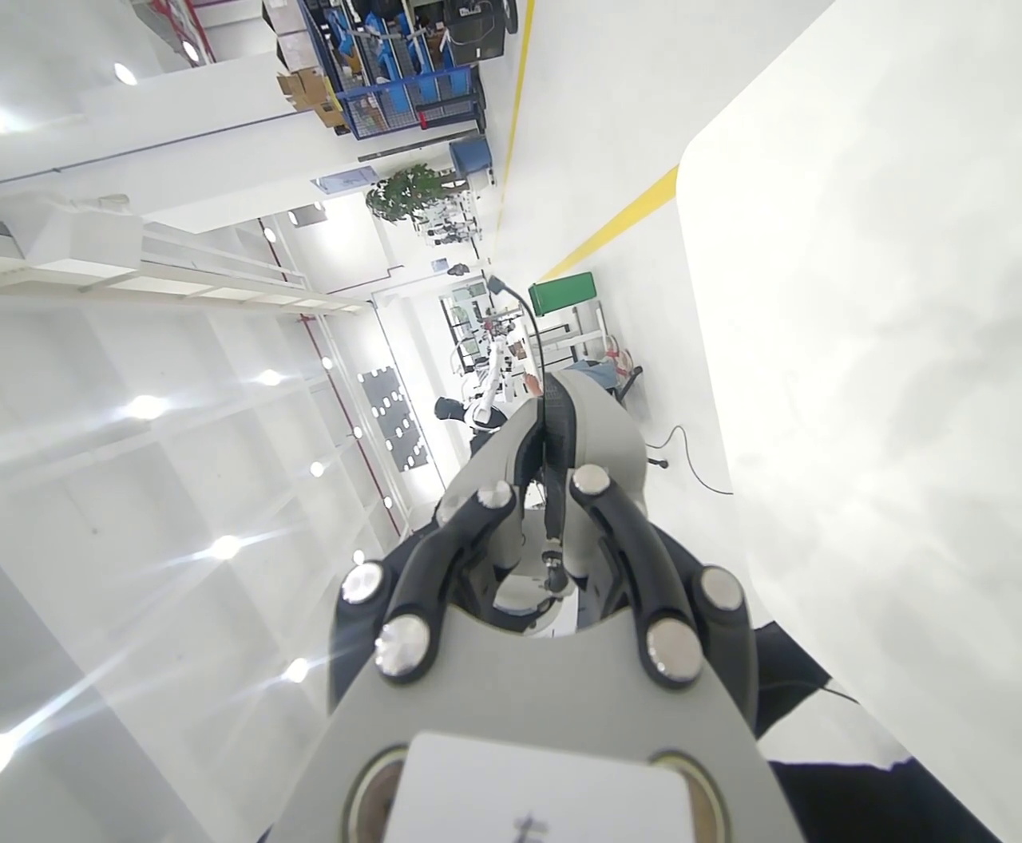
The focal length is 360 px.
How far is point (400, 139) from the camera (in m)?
4.10
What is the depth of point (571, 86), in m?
2.04
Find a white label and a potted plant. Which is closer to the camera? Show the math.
White label: pixel (463, 789), depth ~ 4.3 cm
Potted plant: pixel (409, 191), depth ~ 476.5 cm
Comparison: 4.3 < 476.5
Closer: white label
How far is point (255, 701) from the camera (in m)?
3.79
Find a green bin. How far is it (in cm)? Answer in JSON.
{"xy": [559, 294], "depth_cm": 256.3}
